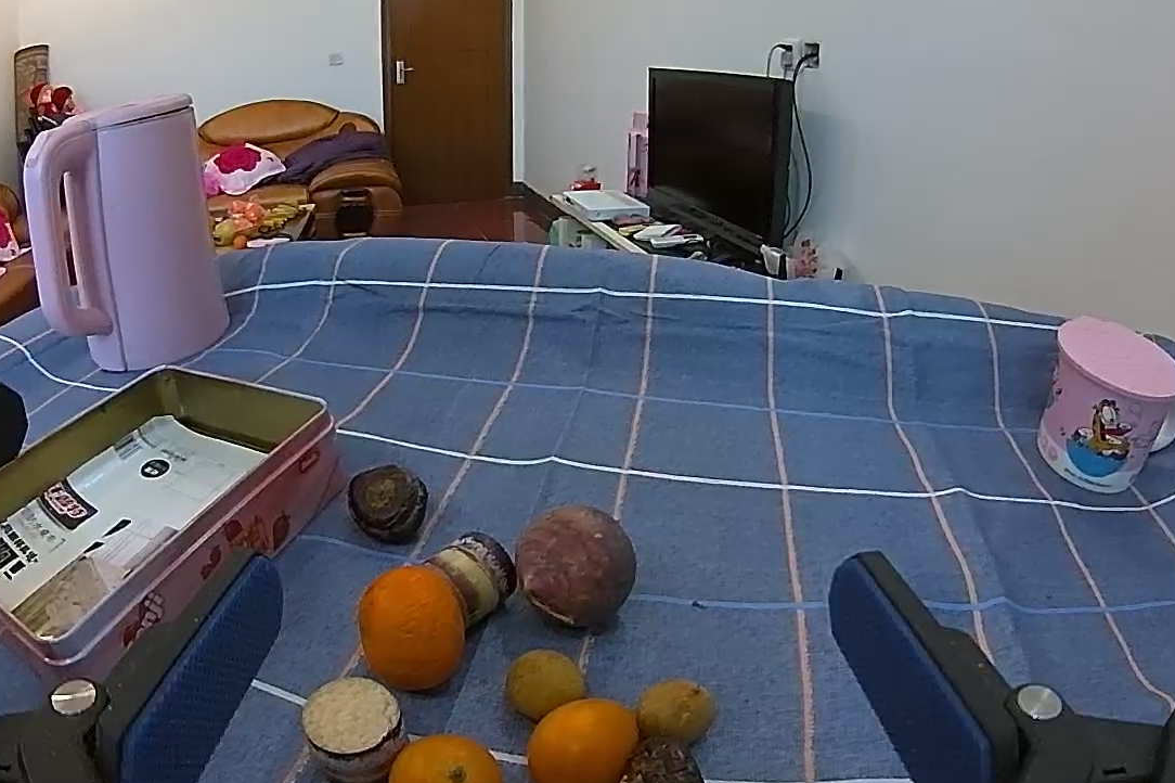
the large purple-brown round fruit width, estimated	4.7 cm
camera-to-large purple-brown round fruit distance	24.8 cm
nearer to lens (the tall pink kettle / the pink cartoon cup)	The pink cartoon cup
